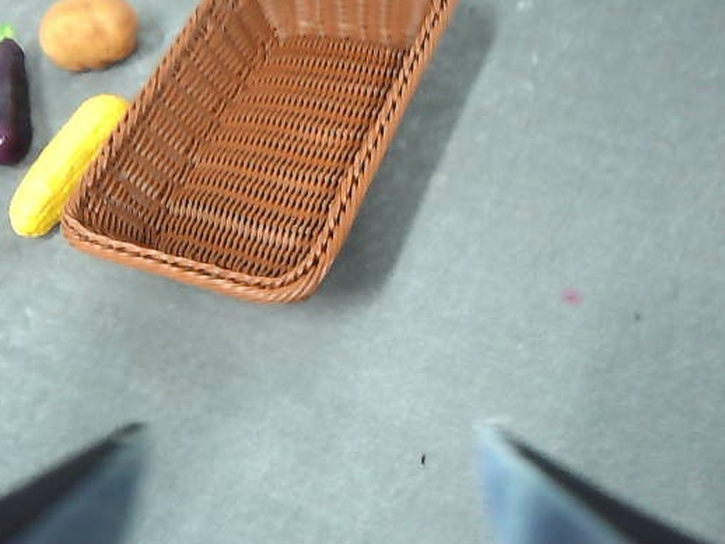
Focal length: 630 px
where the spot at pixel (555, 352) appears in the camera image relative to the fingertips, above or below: above
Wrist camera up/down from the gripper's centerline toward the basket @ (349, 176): up
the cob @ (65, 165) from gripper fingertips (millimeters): 416
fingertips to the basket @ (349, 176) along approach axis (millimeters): 262
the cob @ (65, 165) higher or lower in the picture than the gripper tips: higher
